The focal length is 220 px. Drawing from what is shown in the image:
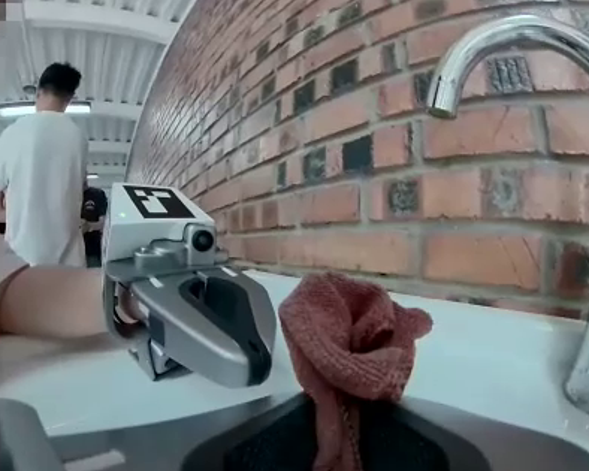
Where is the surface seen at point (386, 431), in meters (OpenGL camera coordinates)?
(0.031, -0.072, -0.059)

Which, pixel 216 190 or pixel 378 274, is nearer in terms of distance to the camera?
pixel 378 274

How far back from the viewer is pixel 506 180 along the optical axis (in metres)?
0.15

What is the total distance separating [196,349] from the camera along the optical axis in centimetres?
10.9

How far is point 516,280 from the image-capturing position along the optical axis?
0.14 meters

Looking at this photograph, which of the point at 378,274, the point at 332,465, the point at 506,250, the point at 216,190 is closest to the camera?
the point at 332,465

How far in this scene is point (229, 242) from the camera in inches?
21.69

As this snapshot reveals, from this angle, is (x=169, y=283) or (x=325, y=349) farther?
(x=169, y=283)

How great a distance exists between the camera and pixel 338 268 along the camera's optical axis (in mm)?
304

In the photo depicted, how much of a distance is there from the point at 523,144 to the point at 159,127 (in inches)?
64.85

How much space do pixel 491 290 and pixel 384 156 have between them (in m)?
0.19

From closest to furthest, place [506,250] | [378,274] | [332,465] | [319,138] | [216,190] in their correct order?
[332,465] → [506,250] → [378,274] → [319,138] → [216,190]

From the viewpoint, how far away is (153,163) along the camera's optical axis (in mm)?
1395

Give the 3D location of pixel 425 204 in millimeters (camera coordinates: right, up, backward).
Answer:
(135, 38, -214)

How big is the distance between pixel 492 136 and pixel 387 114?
123mm

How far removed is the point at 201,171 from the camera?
2.276ft

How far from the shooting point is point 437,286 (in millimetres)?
200

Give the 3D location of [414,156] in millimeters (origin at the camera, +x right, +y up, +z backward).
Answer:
(127, 92, -224)

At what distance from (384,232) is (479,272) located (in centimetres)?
11.4

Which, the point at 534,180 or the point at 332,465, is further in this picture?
the point at 534,180

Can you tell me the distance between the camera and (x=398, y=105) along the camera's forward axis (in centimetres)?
23.7

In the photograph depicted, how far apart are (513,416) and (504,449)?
0.299 ft

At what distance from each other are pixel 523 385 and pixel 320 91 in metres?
0.42
